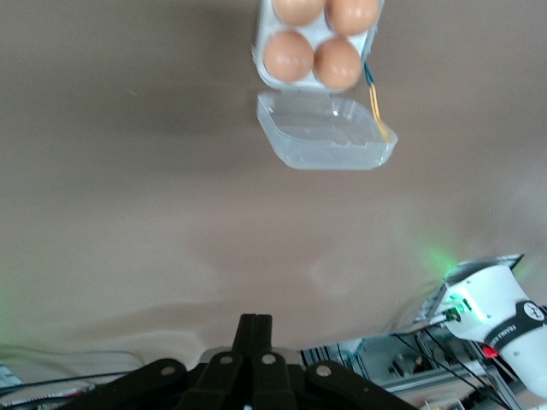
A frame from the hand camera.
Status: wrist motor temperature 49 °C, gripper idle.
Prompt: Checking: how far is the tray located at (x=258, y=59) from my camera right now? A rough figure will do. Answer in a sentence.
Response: The tray located at (x=258, y=59) lies at roughly 296 mm from the camera.

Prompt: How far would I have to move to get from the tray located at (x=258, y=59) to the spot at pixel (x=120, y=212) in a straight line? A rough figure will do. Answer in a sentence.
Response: As the crow flies, the tray located at (x=258, y=59) to the spot at pixel (x=120, y=212) is 239 mm.

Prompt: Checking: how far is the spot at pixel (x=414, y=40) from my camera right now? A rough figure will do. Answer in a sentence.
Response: The distance between the camera and the spot at pixel (x=414, y=40) comes out to 346 mm.

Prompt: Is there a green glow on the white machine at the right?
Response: Yes, the white machine has a green glow on it.

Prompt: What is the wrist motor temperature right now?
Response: 49 °C.

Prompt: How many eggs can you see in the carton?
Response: Four eggs are visible.

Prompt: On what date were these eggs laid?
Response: I can't tell from the photo when the eggs were laid.

